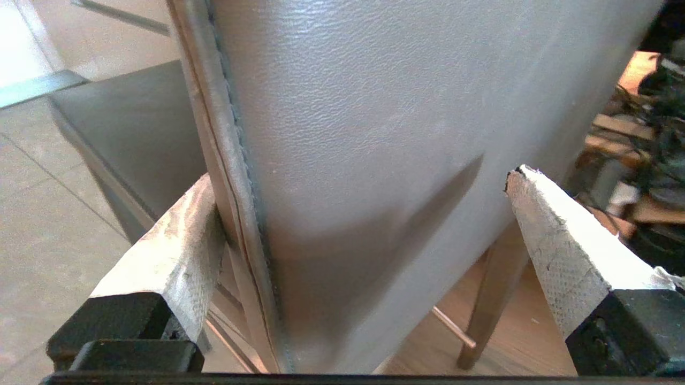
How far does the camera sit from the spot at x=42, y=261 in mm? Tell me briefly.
926 millimetres, roughly.
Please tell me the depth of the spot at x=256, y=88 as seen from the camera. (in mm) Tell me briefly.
Around 70 millimetres.
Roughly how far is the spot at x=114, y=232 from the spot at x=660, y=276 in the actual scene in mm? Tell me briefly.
Around 1190 millimetres, point to point.
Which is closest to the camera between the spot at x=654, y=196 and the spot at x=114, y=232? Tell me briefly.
The spot at x=654, y=196 is in front.
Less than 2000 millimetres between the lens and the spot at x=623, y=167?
yes
